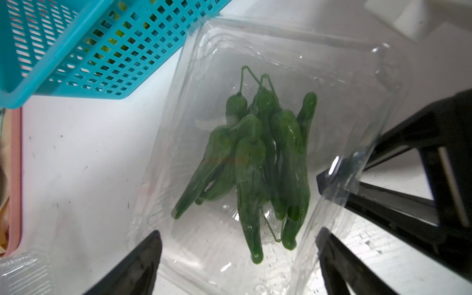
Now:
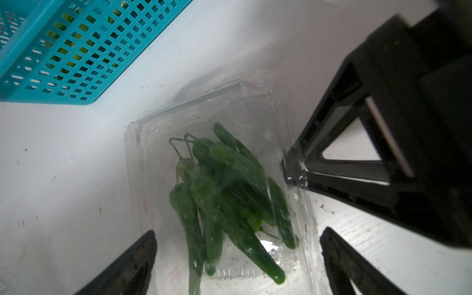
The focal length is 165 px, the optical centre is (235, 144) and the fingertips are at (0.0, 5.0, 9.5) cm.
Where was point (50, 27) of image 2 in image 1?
[96, 25]
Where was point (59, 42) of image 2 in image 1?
[103, 40]
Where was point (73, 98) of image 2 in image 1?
[109, 93]
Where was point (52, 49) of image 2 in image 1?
[96, 46]
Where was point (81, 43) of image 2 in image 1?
[123, 40]
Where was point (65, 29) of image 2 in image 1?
[109, 27]
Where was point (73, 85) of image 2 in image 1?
[110, 81]
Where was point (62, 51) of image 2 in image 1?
[104, 49]
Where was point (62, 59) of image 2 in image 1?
[103, 56]
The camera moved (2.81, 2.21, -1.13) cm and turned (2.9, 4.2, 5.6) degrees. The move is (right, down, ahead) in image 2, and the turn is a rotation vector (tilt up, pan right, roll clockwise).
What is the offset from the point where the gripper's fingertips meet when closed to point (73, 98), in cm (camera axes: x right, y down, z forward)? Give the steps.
Same point in image 1: (109, 93)
Lens distortion: small
With the camera's turn undone = (109, 93) rotated by (-2.9, -4.2, -5.6) degrees = (86, 113)
Parallax in y = 113 - 98 = 15 px
Pixels from centre = 113 - 144 = -31 px
Depth = (focal length · move down - pixels from centre · move ahead) / parallax = (165 · 2.21 - (-31) · (-1.13)) / 15 = (364.65 - 35.03) / 15 = 329.62 / 15 = 22.0 cm
Right of the camera ≈ -21.5 cm
Down from the camera ≈ -5.8 cm
Offset = (right, down, depth) - fingertips = (-21.5, -5.8, 22.0) - (0.0, 5.0, 9.5) = (-21.5, -10.8, 12.5) cm
Between the fingers? no
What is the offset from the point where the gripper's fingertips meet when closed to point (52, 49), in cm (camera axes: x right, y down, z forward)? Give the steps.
Same point in image 1: (96, 46)
Lens distortion: small
With the camera's turn undone = (96, 46) rotated by (-2.9, -4.2, -5.6) degrees = (69, 66)
Parallax in x = 69 - 52 = 17 px
Pixels from centre = 69 - 235 = -166 px
Depth = (focal length · move right - pixels from centre · move ahead) / parallax = (165 · 2.81 - (-166) · (-1.13)) / 17 = (463.65 - 187.58) / 17 = 276.07 / 17 = 16.2 cm
Right of the camera ≈ -17.9 cm
Down from the camera ≈ -8.8 cm
Offset = (right, down, depth) - fingertips = (-17.9, -8.8, 16.2) - (0.0, 5.0, 9.5) = (-17.9, -13.8, 6.7) cm
Between the fingers? no
